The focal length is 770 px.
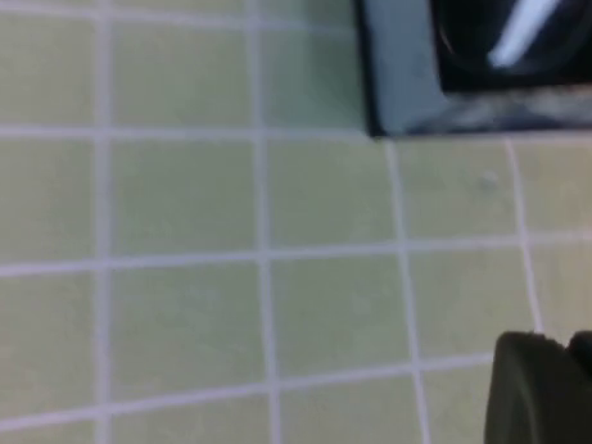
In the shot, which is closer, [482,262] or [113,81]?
[113,81]

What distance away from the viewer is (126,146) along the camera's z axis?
23.6cm

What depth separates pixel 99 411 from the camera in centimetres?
21.9

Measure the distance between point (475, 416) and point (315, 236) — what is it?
8.1cm

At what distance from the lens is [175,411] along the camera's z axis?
0.746ft

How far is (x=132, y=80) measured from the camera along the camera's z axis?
241 mm

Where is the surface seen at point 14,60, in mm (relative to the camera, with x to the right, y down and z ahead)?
(-84, -48, 229)

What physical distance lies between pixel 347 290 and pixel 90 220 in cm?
8.6

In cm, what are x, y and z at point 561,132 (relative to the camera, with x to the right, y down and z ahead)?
(9.9, -3.3, 29.7)

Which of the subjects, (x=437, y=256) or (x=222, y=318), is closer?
(x=222, y=318)

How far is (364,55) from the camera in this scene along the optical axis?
0.901 feet

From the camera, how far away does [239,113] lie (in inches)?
9.89

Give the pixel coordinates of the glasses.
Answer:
(525,5)

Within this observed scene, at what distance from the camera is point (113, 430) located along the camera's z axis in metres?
0.219

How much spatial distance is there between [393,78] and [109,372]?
0.430 ft

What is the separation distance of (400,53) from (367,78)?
0.068ft

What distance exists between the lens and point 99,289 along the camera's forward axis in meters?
0.225
